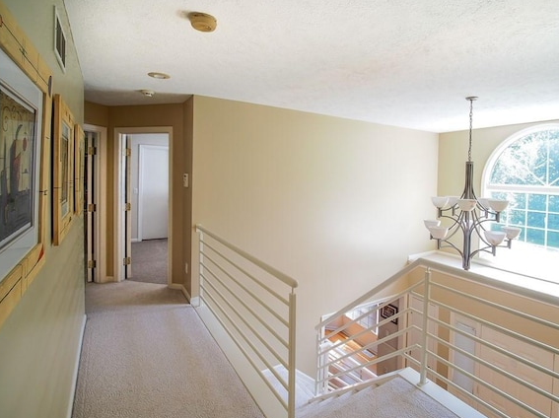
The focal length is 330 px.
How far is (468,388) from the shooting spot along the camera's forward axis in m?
4.71

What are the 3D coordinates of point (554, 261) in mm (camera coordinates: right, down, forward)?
(3675, 704, 4281)

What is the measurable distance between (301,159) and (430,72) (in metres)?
1.90

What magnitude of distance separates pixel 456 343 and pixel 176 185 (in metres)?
4.61

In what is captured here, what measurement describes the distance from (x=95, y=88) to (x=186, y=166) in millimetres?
1083

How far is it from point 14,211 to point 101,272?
3737 millimetres

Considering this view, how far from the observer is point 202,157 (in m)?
3.42

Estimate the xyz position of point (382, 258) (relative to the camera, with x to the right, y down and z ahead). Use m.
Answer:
(1.62, 0.78, 5.14)

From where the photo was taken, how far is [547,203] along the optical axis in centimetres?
431

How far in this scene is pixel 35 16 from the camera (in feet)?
3.69

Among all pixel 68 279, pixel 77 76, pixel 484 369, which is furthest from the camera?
pixel 484 369

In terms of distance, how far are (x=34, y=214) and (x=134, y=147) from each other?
245 inches

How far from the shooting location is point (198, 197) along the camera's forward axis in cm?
342

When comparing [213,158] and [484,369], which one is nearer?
[213,158]

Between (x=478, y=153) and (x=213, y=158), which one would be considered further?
(x=478, y=153)

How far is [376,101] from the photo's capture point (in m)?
3.50

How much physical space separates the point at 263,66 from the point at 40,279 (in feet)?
6.59

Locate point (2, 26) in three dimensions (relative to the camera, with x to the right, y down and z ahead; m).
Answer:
(-0.57, -0.38, 0.70)

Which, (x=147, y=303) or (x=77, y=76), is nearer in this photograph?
(x=77, y=76)

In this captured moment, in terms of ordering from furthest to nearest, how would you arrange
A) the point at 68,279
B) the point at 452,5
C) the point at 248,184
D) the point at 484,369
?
1. the point at 484,369
2. the point at 248,184
3. the point at 68,279
4. the point at 452,5

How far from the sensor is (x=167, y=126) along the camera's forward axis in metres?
3.82

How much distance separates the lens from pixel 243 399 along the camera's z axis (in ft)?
6.53

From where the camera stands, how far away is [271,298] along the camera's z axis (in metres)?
4.01
